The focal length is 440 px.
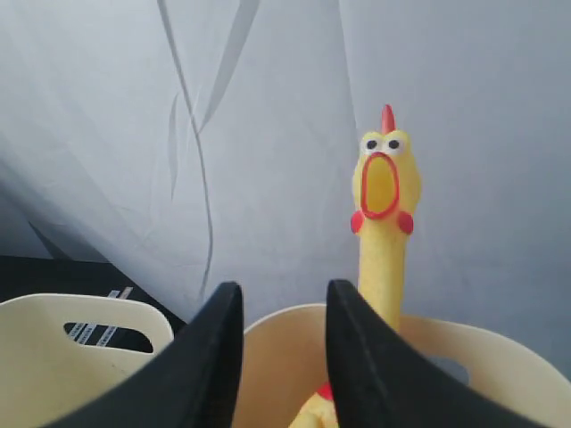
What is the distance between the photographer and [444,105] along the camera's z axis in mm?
322

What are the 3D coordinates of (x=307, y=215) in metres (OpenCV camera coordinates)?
(0.023, 0.020, 0.439)

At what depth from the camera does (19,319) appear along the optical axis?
0.33 m

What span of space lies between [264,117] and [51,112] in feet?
0.83

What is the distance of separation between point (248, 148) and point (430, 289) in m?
0.22

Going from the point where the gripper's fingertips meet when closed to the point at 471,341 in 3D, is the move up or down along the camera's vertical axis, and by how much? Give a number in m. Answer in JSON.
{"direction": "down", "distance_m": 0.043}

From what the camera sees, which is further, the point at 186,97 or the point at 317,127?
the point at 186,97

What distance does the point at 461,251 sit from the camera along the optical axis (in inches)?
15.43

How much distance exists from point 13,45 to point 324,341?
0.41 m

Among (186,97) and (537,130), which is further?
(186,97)

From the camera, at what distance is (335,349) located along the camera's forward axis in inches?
3.99

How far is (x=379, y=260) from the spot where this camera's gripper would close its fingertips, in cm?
11.6

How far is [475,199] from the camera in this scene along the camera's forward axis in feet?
1.18

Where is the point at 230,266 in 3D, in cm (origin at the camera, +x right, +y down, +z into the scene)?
(-6.6, 8.6, 53.1)

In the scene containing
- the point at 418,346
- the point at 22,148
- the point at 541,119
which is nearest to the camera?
the point at 418,346

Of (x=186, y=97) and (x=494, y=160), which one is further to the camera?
(x=186, y=97)

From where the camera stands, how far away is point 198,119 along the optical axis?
417 mm

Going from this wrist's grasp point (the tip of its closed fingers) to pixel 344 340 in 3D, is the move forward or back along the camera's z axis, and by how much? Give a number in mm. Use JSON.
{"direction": "back", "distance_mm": 29}

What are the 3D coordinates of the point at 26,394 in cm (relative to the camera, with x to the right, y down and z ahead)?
(-20.1, 15.5, 34.4)

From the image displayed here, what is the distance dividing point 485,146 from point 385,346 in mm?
287

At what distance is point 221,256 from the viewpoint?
52.6 centimetres

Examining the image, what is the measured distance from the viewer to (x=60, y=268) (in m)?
0.83

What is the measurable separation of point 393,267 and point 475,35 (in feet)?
0.55

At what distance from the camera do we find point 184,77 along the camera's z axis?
393mm

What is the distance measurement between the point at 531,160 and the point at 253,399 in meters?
0.25

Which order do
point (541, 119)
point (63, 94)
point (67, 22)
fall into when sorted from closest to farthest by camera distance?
point (541, 119), point (67, 22), point (63, 94)

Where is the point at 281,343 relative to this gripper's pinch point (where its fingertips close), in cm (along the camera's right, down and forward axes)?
(-0.2, 5.9, 14.8)
